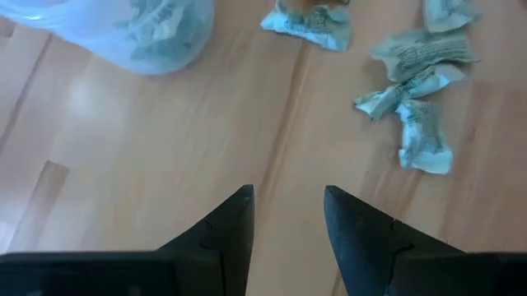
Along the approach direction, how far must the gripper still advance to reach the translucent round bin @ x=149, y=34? 6 centimetres
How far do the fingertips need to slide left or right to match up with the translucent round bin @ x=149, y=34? 7 centimetres to the left
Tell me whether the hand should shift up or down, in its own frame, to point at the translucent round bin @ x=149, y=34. up
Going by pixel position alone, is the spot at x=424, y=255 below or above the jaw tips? below
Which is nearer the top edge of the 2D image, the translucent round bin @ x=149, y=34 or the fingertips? the translucent round bin @ x=149, y=34
